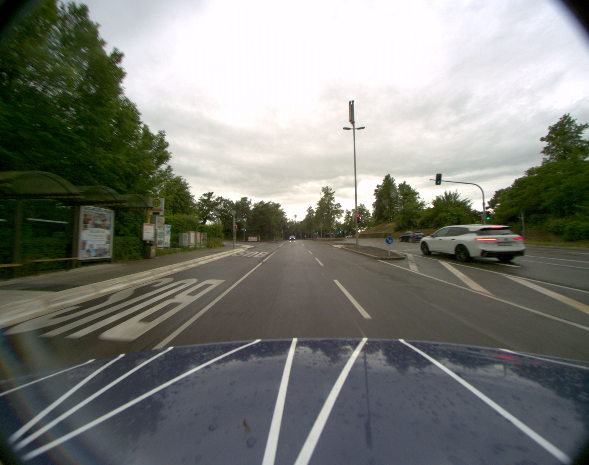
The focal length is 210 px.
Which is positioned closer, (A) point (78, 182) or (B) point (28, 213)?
(B) point (28, 213)

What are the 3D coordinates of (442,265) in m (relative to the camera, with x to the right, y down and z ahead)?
(6.56, 1.39, 9.23)

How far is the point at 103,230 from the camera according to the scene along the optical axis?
829 cm

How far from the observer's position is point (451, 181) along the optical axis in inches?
783

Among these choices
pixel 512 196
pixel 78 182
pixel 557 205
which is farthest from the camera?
pixel 512 196

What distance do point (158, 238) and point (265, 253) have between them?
798cm

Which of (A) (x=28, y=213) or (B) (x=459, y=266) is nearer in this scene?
(A) (x=28, y=213)

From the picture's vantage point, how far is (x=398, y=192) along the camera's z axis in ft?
193

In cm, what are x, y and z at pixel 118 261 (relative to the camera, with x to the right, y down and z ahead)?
(-801, 122, 935)

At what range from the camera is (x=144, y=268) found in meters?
8.40

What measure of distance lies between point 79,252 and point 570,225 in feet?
97.4

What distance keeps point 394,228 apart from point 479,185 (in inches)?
1007

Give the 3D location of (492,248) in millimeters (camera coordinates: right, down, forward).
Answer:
(7883, 555, 8290)

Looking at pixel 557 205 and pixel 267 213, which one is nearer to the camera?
pixel 557 205

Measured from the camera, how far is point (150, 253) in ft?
34.6

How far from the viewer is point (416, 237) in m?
25.6

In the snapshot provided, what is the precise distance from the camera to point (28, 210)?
6885 mm

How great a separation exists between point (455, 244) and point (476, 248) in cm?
114

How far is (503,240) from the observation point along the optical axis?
821 cm

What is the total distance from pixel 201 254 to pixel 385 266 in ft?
37.6

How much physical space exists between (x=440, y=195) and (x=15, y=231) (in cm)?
4183

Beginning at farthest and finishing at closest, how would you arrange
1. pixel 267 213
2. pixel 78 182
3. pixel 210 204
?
pixel 267 213, pixel 210 204, pixel 78 182

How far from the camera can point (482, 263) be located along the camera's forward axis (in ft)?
31.7
